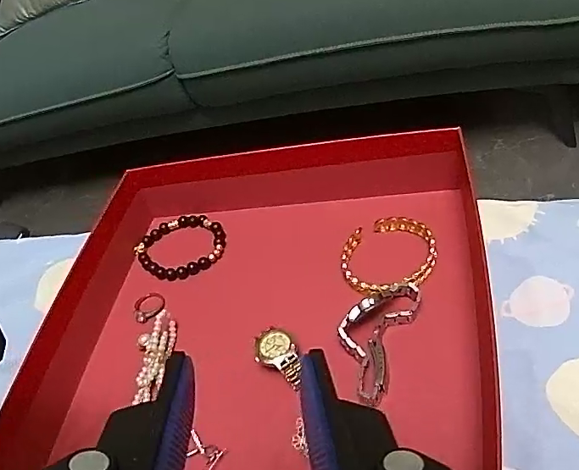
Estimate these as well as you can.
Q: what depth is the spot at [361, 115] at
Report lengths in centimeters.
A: Somewhere near 115 centimeters.
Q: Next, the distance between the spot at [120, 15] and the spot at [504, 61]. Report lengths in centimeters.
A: Close to 72 centimeters.
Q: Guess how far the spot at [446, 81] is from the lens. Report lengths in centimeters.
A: 80 centimeters.
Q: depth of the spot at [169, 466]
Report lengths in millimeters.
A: I'd say 87 millimeters.
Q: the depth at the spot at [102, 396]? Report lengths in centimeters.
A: Roughly 29 centimeters from the viewpoint.
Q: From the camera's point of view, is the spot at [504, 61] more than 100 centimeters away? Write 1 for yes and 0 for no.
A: 0
